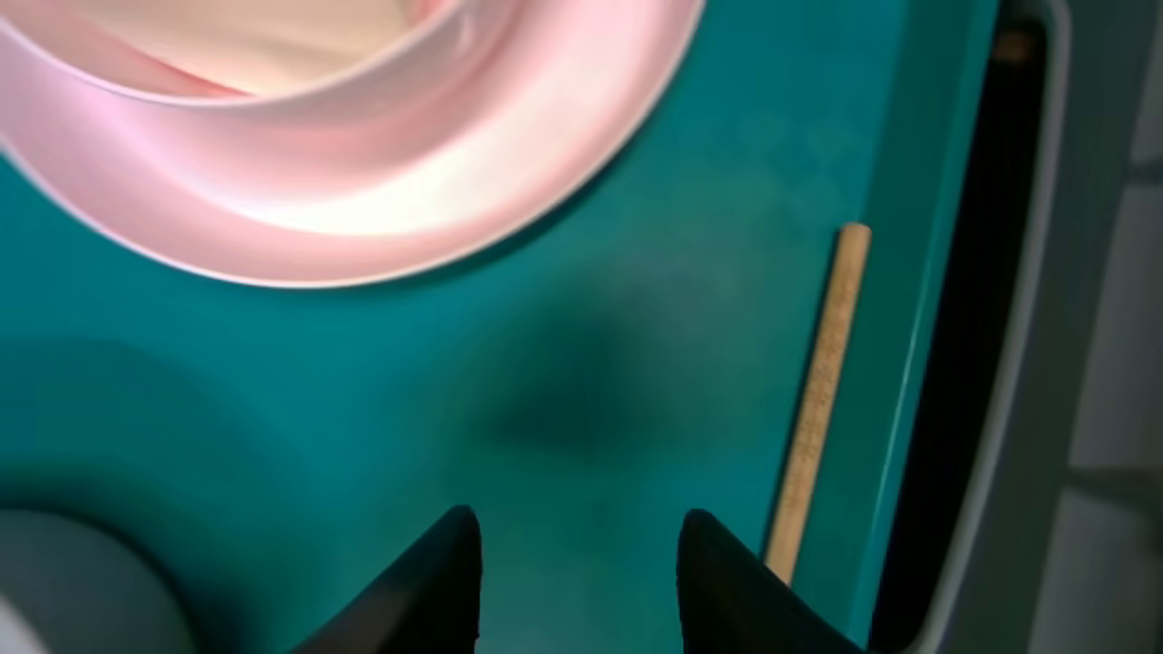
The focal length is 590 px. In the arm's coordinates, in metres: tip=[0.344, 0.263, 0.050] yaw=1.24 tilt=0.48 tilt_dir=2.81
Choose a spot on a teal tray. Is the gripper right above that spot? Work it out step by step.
Teal tray: at (551, 384)
Going straight down, the gripper lands at: (575, 474)
Offset right in the image ≈ -0.006 m
Offset up in the image ≈ 0.023 m
Image right, in the arm's axes = (cos(yaw), sin(yaw)) = (cos(1.24), sin(1.24)) = (0.325, 0.946)
Image up, in the arm's axes = (-sin(yaw), cos(yaw)) = (-0.946, 0.325)
Move = offset right × image right + offset up × image up = -0.006 × (0.325, 0.946) + 0.023 × (-0.946, 0.325) = (-0.024, 0.002) m
Target = tip + move = (0.344, 0.263) + (-0.024, 0.002) = (0.320, 0.265) m
Length of the move = √((-0.024)² + 0.002²) = 0.024 m
Lined up (within 0.02 m)? 0.024 ≥ 0.02, so no
